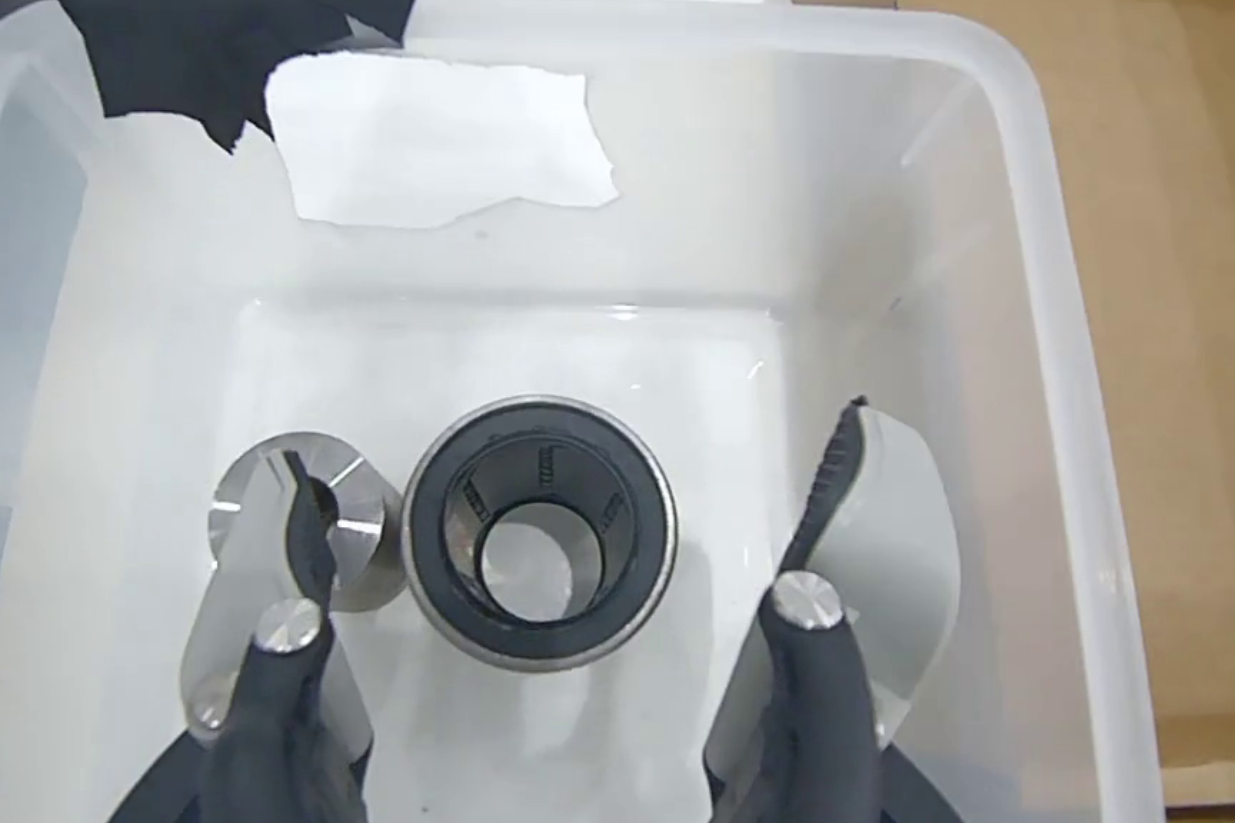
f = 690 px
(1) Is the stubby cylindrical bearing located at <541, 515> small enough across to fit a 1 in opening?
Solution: No
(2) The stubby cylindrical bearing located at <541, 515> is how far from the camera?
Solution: 19.7 cm
